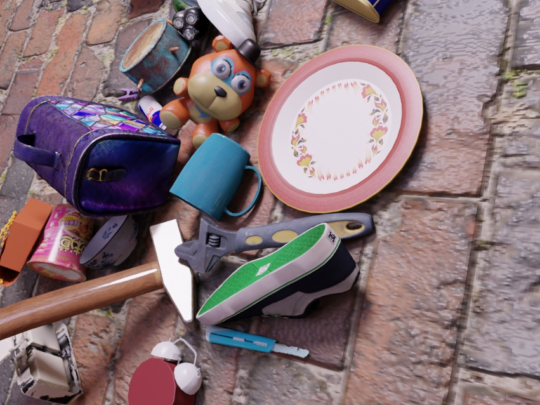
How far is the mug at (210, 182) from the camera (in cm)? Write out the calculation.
Opposite edges: (188, 160), (256, 202)
True size across the view: about 11.1 cm
Apparent size = sqrt((256 - 188)^2 + (202 - 160)^2) = 80 px
Focal length: about 580 px
Distance = focal length * true size / apparent size = 580 * 11.1 / 80 = 80.5 cm
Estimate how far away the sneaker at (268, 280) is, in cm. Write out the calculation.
Opposite edges: (202, 324), (345, 246)
True size across the view: about 19.4 cm
Apparent size = sqrt((345 - 202)^2 + (324 - 246)^2) = 163 px
Distance = focal length * true size / apparent size = 580 * 19.4 / 163 = 69.0 cm
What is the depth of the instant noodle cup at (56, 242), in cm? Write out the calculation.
Opposite edges: (75, 208), (43, 275)
True size across the view: about 12.3 cm
Apparent size = sqrt((75 - 43)^2 + (275 - 208)^2) = 74 px
Distance = focal length * true size / apparent size = 580 * 12.3 / 74 = 96.4 cm
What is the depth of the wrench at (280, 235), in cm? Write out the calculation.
Opposite edges: (178, 257), (369, 214)
True size across the view: about 24.5 cm
Apparent size = sqrt((369 - 178)^2 + (257 - 214)^2) = 196 px
Distance = focal length * true size / apparent size = 580 * 24.5 / 196 = 72.5 cm
